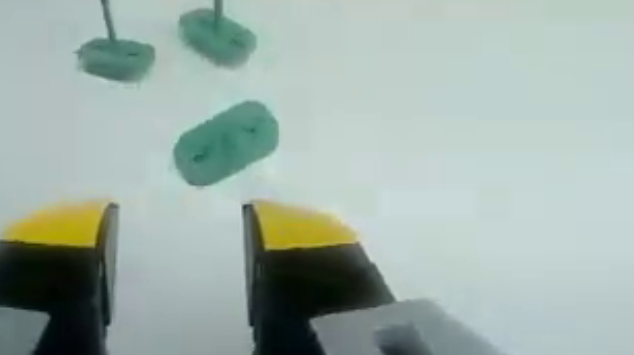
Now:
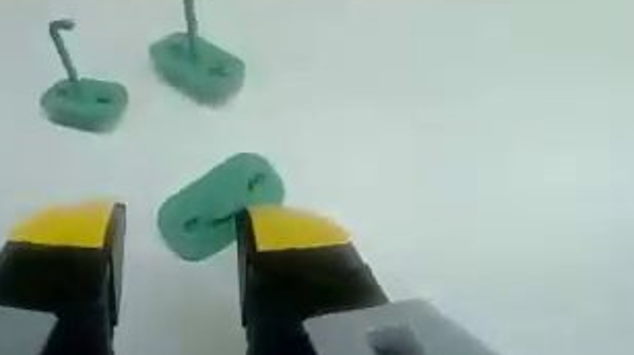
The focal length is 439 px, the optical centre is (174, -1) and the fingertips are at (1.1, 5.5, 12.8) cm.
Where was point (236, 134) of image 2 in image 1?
[246, 93]
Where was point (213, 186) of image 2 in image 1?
[221, 126]
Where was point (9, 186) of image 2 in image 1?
[33, 136]
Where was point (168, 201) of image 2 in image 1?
[182, 137]
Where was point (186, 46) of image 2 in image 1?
[211, 18]
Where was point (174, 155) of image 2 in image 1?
[190, 105]
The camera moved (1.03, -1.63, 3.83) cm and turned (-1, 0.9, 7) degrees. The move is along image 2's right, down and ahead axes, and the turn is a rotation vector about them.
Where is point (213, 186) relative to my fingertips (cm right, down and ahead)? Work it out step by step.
Same point in image 1: (221, 126)
Lens distortion: too large to triangulate
Depth by eye ≈ 13.9 cm
Right of the camera ≈ 1.3 cm
Down from the camera ≈ 6.4 cm
From the fingertips = (right, down, depth) - fingertips = (1.3, 6.4, 13.9) - (1.1, 5.5, 12.8) = (0.2, 0.9, 1.1) cm
Would the fingertips close on that exact spot? maybe
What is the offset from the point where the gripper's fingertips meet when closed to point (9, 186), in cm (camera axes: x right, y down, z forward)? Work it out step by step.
Same point in image 1: (33, 136)
Lens distortion: too large to triangulate
Depth by eye ≈ 18.3 cm
Right of the camera ≈ -7.8 cm
Down from the camera ≈ 8.9 cm
From the fingertips = (right, down, depth) - fingertips = (-7.8, 8.9, 18.3) - (1.1, 5.5, 12.8) = (-8.9, 3.4, 5.5) cm
Would the fingertips close on that exact spot? no
